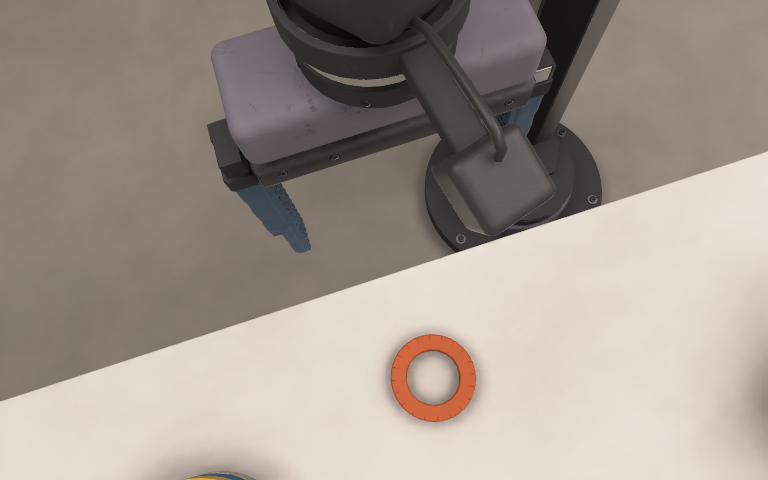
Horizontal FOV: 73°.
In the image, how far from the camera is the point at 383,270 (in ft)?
4.658

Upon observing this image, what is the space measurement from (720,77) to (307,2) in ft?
5.820

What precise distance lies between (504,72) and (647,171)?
1.441 meters

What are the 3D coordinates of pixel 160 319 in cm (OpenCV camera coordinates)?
(-60.9, 21.6, 141.3)

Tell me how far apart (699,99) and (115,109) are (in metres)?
1.775

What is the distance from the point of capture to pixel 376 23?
14.5cm

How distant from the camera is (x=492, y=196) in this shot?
14.0 cm

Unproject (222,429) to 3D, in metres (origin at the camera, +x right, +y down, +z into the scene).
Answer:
(-0.174, 0.204, 0.559)

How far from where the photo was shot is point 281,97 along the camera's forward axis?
0.647 ft

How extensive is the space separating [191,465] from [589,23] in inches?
36.15

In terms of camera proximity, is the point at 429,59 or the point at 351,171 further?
the point at 351,171

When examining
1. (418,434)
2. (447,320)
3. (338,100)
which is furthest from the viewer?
(447,320)

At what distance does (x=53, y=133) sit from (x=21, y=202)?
236mm

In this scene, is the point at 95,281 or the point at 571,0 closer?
the point at 571,0

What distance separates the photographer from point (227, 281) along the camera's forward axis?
1.436 meters

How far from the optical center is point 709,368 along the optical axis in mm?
549

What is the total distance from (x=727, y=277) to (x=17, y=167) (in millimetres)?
1830

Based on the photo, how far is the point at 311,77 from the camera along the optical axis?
190mm

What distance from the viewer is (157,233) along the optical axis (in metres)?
1.493

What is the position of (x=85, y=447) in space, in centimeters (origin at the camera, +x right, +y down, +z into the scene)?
(-32.3, 22.4, 56.1)

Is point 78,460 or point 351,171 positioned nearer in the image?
point 78,460

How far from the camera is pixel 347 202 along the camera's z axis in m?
1.488

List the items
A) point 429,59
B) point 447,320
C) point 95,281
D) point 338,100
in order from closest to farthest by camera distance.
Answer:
point 429,59, point 338,100, point 447,320, point 95,281
